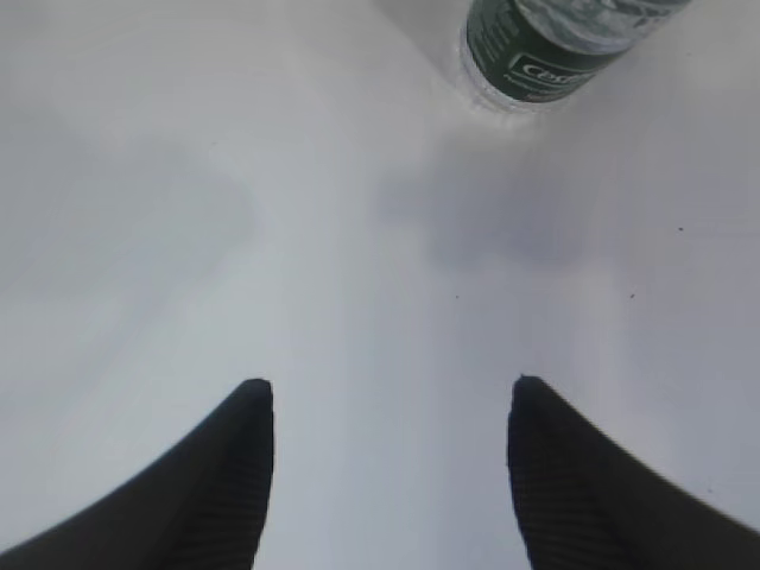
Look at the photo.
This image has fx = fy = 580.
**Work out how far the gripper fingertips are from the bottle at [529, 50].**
5.7 inches away.

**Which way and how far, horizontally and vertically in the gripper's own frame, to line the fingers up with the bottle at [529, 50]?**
Move the gripper 1.9 inches to the right and 2.7 inches up.

